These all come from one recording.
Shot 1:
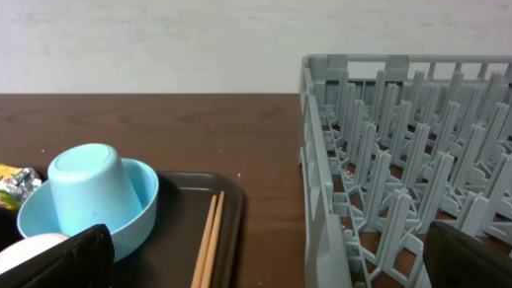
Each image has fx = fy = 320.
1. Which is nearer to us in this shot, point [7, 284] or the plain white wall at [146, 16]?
point [7, 284]
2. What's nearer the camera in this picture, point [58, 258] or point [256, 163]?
point [58, 258]
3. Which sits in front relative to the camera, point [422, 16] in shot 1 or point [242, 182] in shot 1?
point [242, 182] in shot 1
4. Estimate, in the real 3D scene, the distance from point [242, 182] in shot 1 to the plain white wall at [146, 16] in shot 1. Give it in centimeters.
36.2
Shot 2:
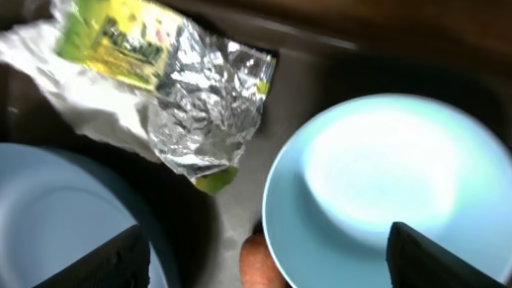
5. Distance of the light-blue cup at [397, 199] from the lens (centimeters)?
18.8
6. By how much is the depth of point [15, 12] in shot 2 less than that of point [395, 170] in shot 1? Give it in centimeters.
17.8
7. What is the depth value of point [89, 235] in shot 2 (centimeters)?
24.6
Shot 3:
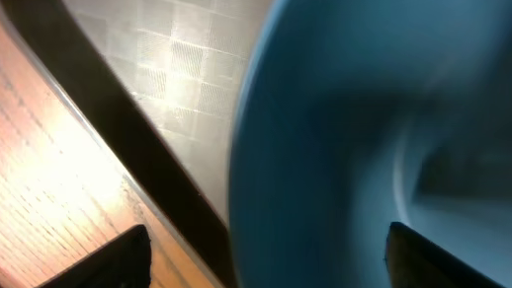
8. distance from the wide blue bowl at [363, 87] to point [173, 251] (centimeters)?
12.6
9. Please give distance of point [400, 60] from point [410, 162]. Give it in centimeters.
3.8
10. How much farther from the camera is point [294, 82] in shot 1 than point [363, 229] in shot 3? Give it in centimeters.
48.9
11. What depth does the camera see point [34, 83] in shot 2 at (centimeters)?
23.4
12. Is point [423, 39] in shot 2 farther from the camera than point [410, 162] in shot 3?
yes
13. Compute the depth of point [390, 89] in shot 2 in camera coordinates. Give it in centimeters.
18.8
